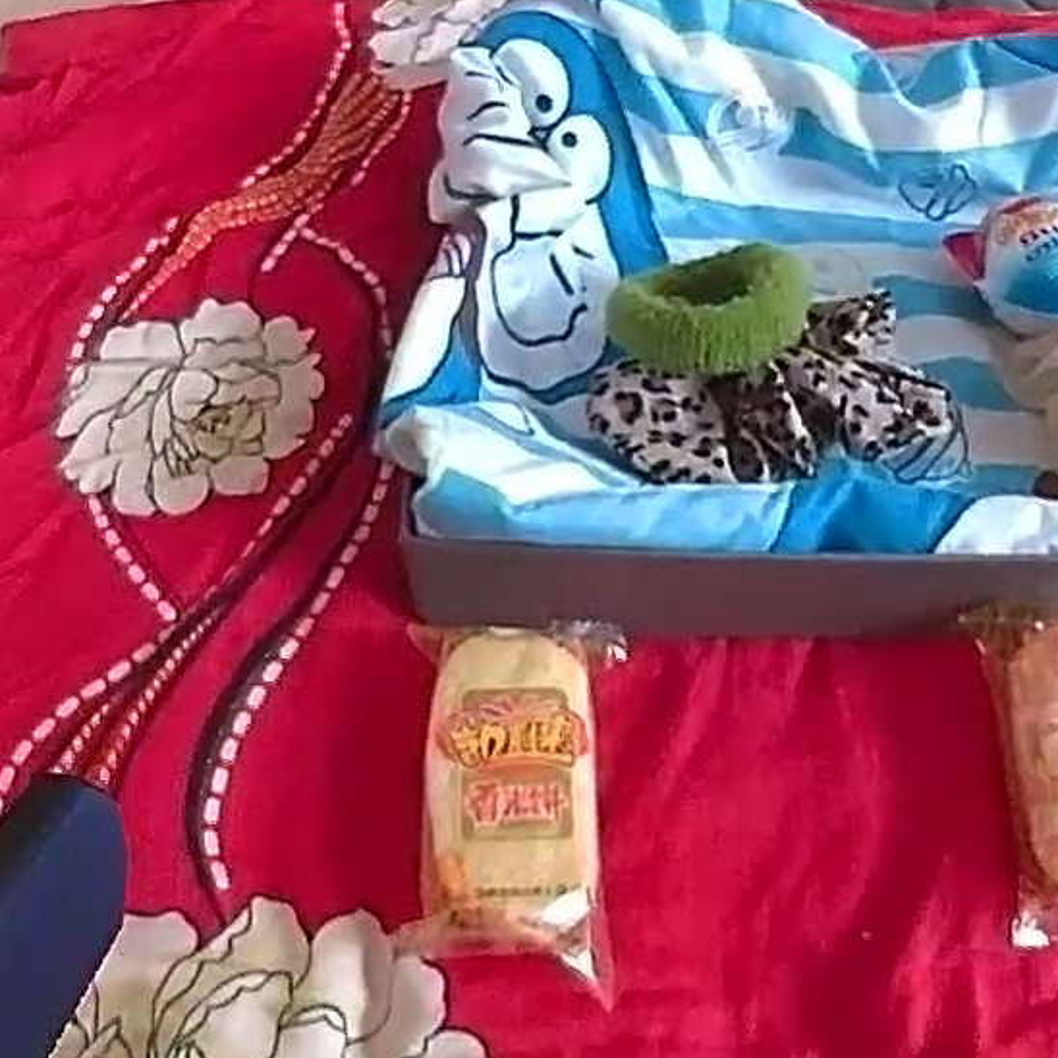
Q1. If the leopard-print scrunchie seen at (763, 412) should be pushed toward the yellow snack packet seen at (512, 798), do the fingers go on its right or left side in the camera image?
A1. Right

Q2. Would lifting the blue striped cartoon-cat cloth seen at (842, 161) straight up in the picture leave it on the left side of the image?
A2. No

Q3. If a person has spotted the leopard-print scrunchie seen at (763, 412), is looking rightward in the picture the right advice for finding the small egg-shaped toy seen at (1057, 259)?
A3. Yes

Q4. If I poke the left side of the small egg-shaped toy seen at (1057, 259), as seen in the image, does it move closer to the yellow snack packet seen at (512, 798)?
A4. No

